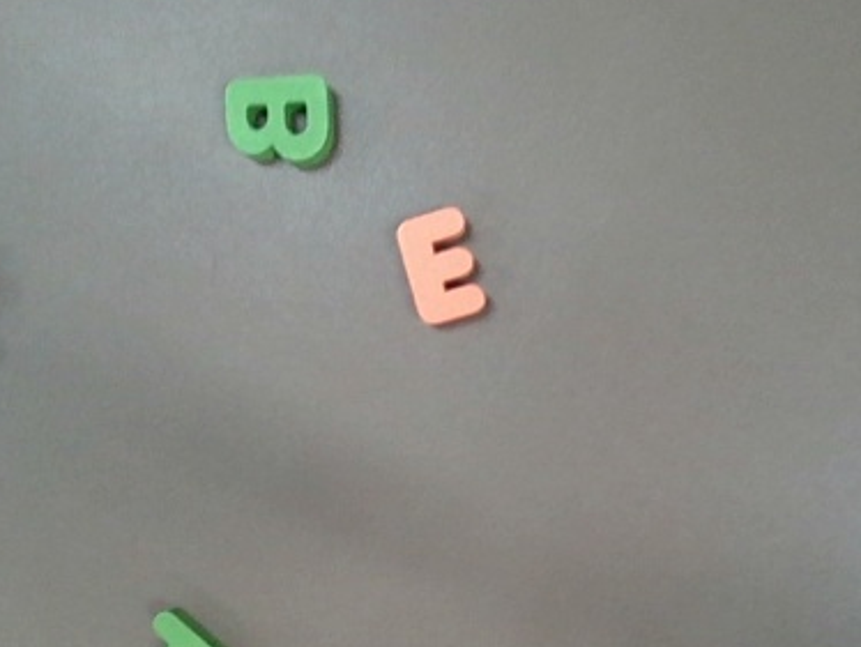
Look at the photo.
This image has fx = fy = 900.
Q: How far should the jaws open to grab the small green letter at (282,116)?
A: 3.3 cm
